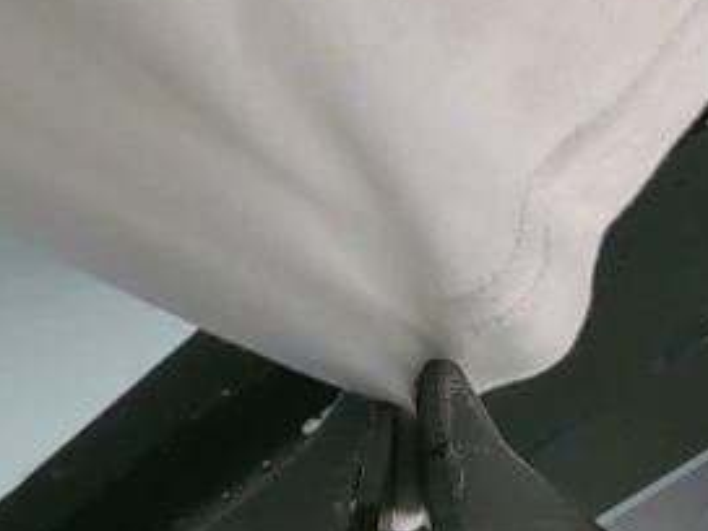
Tell me the distance from the camera to pixel (x=32, y=178). Roughly is fine. -> about 14 cm
Depth of pixel (x=383, y=240) from the viewer? Roughly is fine. -> about 15 cm
Any idea how far pixel (x=326, y=521) is from pixel (x=599, y=95)? Roughly is fine. -> about 10 cm
Is pixel (x=326, y=521) nearer to the camera than pixel (x=438, y=339), or the other way round? -> pixel (x=326, y=521)
